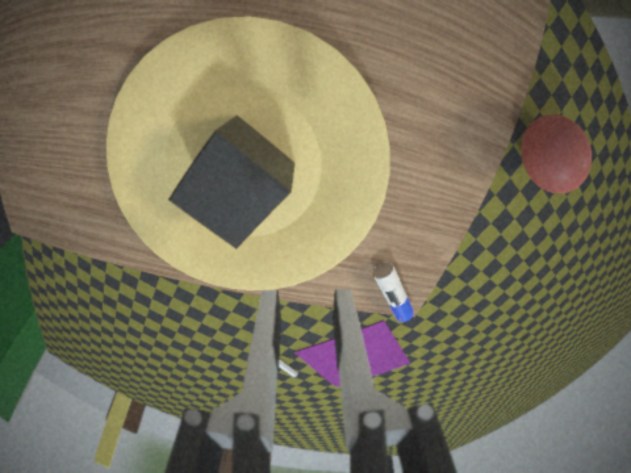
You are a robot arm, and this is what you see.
How much farther from the viewer is the tile at (377, 348) than the plate at (280, 107)? Report lengths in cm. Just the number.
14.2
how far away is the surface at (289, 118) from the camera in this shot
Report lengths in cm. Just the number.
16.2
Work out how far the battery at (393, 291) is from the camera's viewpoint. Report lengths in cm. Just the number.
22.5
